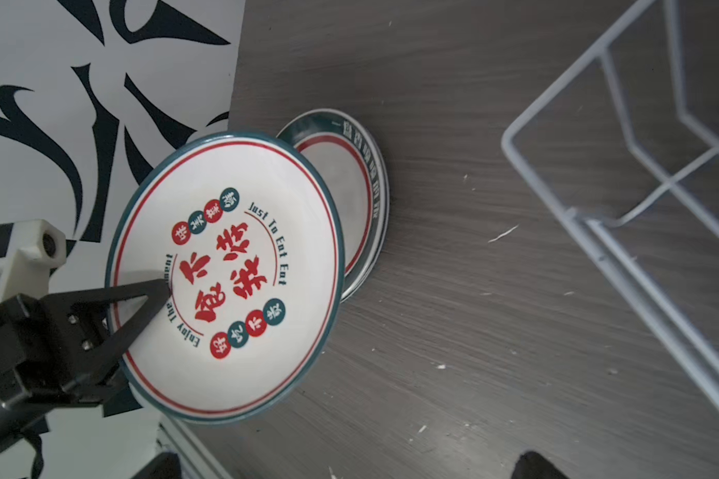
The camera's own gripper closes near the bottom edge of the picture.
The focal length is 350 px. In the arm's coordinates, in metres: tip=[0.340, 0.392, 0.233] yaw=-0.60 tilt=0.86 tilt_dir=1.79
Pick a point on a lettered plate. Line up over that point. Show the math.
Lettered plate: pixel (228, 226)
Going straight down, the gripper lands at: (543, 364)
Gap right in the image ≈ -0.187 m
Gap up in the image ≈ 0.096 m
Image right, in the arm's axes = (cos(yaw), sin(yaw)) = (cos(-0.60), sin(-0.60)) = (0.825, -0.565)
Image up, in the arm's axes = (-sin(yaw), cos(yaw)) = (0.565, 0.825)
Move = gap right · image right + gap up · image up = -0.187 · (0.825, -0.565) + 0.096 · (0.565, 0.825) = (-0.100, 0.185) m
New position = tip + move = (0.340, 0.392) + (-0.100, 0.185) = (0.240, 0.577) m
Distance to move = √((-0.100)² + 0.185²) = 0.210 m
Already lined up (within 0.02 m)? 0.210 ≥ 0.02, so no
